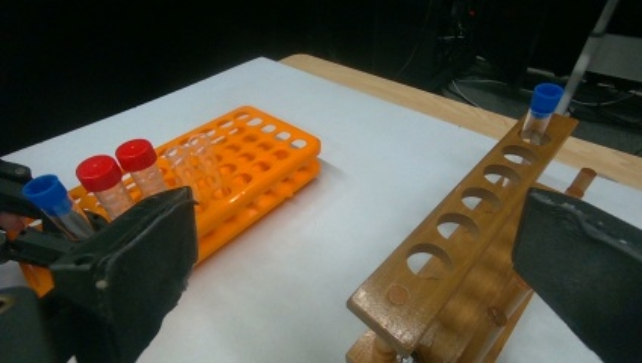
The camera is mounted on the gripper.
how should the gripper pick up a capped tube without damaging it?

Grip it gently near the cap and lift it straight up out of its hole.

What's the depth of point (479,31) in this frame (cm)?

Around 187 cm.

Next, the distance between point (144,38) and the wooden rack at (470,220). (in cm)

Around 111 cm.

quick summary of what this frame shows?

Dark gripper fingers frame a white-covered table with an orange plastic rack holding several tubes and a wooden rack holding one blue-capped tube.

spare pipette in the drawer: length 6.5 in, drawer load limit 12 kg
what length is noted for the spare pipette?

6.5 in

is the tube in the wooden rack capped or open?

Capped

